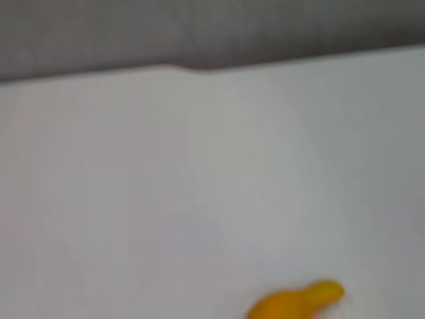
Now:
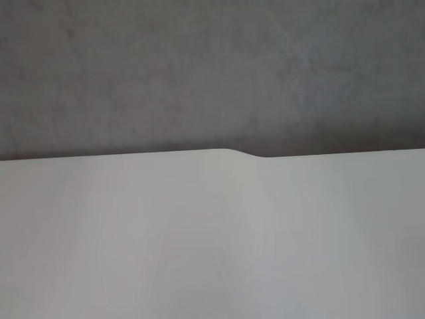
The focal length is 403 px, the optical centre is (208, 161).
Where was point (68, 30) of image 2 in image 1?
out of view
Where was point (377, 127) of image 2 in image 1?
[323, 33]
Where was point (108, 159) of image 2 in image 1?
[37, 86]
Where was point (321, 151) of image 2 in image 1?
[267, 63]
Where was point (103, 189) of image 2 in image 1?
[31, 116]
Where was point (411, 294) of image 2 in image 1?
[348, 192]
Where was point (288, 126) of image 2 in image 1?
[230, 37]
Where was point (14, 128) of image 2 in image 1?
out of view
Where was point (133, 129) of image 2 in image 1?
[60, 50]
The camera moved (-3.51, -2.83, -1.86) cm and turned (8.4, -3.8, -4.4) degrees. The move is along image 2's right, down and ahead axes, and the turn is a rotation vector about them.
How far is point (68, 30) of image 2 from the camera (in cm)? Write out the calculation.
In image 1: out of view, so can't triangulate
Depth by eye ~ 43.6 cm
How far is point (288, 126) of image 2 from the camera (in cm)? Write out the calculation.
In image 1: (230, 37)
Lens distortion: small
Corrected for the turn = (230, 37) rotated by (-8.4, 3.8, 4.4) degrees = (263, 102)
Shift in x = 263 - 288 = -25 px
Pixels from centre = 263 - 208 = 55 px
Depth = (focal length * move right - pixels from centre * move ahead) / shift = (403 * (-3.51) - 55 * (-1.86)) / (-25) = (-1414.53 - (-102.3)) / (-25) = -1312.23 / (-25) = 52.5 cm
